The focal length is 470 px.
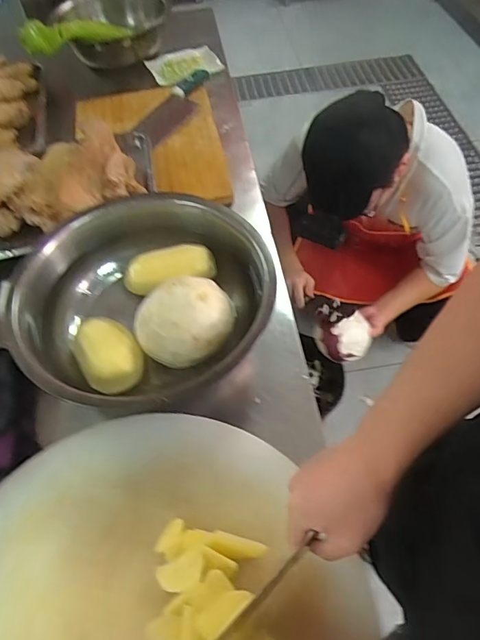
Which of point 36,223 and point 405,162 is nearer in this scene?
point 36,223

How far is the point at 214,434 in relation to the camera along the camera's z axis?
57.9cm

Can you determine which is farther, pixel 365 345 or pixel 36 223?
pixel 365 345

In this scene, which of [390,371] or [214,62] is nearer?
[214,62]

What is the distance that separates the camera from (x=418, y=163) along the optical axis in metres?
1.031

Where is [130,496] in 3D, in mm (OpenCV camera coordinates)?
(-126, 203, 544)

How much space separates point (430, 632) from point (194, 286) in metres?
0.438

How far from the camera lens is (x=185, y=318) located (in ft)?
1.944

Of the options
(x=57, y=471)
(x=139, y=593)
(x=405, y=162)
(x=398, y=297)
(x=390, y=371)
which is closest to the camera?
(x=139, y=593)

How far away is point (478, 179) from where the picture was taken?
2133 mm

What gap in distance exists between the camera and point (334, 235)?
0.942 meters

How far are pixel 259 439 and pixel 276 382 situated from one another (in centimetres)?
10.5

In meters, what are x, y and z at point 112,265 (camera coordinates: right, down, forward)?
(-0.197, -0.084, 0.732)

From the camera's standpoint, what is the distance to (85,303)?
0.716 m

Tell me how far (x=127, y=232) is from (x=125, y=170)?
0.395ft

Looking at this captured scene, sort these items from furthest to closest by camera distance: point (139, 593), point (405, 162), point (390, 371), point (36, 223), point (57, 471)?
point (390, 371), point (405, 162), point (36, 223), point (57, 471), point (139, 593)

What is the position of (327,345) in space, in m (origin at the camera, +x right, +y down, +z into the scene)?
(0.199, 0.058, 1.076)

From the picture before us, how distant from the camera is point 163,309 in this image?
60.6 cm

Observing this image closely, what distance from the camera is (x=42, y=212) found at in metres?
0.806

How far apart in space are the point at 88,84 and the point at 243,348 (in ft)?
3.001

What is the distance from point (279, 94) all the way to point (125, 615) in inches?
102.78

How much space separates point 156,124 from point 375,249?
707 mm

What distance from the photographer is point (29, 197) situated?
791mm
